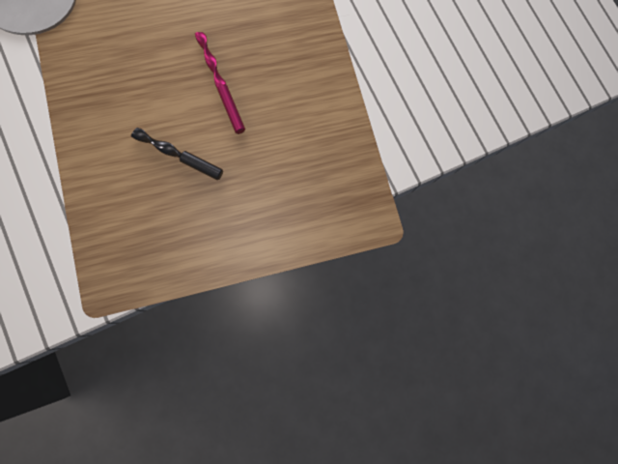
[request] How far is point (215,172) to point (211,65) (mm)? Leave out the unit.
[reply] 110
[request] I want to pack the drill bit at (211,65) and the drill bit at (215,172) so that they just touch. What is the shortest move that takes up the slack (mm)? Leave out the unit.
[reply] 38
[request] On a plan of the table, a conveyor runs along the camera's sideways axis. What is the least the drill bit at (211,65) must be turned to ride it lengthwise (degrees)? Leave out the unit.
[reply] 67
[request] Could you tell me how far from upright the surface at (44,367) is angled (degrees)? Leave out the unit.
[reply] 0
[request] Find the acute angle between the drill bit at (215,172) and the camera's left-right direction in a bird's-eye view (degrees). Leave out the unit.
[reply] 26
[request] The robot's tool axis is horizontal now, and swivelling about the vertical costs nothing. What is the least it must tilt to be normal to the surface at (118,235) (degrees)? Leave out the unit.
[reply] 90
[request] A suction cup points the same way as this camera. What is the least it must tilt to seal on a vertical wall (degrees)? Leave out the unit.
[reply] 77
